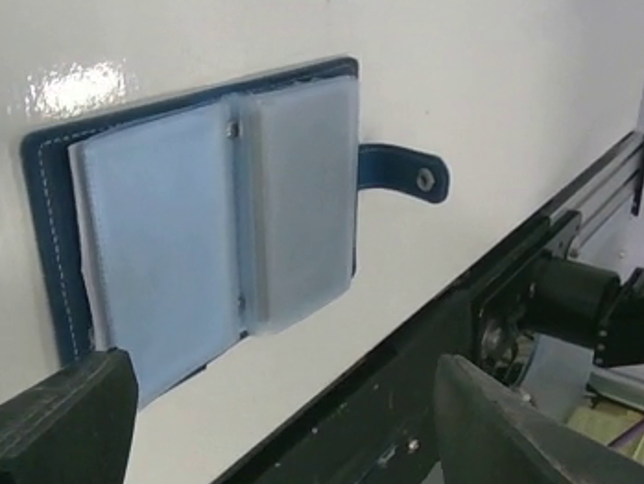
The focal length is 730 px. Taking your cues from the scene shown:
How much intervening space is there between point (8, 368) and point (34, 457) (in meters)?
0.13

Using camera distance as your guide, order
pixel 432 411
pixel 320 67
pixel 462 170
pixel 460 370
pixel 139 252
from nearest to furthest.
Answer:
pixel 460 370
pixel 139 252
pixel 320 67
pixel 462 170
pixel 432 411

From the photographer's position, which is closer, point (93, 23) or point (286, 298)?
point (93, 23)

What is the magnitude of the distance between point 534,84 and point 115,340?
0.36 meters

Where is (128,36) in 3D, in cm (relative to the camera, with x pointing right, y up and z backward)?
(-5.8, 6.1, -21.8)

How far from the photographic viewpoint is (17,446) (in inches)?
3.52

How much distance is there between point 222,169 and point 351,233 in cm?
8.5

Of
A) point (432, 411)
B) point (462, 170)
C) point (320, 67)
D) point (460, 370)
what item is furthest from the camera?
point (432, 411)

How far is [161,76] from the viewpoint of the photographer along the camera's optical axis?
0.23m

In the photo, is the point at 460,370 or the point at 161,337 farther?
the point at 161,337

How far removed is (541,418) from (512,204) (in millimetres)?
421

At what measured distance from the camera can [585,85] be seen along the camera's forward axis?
574 mm

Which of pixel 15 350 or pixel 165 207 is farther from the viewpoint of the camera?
pixel 165 207

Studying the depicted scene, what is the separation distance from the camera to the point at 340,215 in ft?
1.01

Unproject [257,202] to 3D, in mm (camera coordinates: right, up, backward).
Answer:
(-24, 14, -267)

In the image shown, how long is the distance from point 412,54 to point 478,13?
0.228 feet

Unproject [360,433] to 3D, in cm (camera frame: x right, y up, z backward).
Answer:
(2.2, -10.9, -40.9)

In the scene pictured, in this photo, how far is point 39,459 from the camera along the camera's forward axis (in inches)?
3.66

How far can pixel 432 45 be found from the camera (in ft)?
1.20

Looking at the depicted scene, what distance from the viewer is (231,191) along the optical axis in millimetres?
259

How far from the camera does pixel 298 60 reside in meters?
0.28

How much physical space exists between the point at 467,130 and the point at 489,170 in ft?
0.17

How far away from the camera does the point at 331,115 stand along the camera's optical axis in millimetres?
287
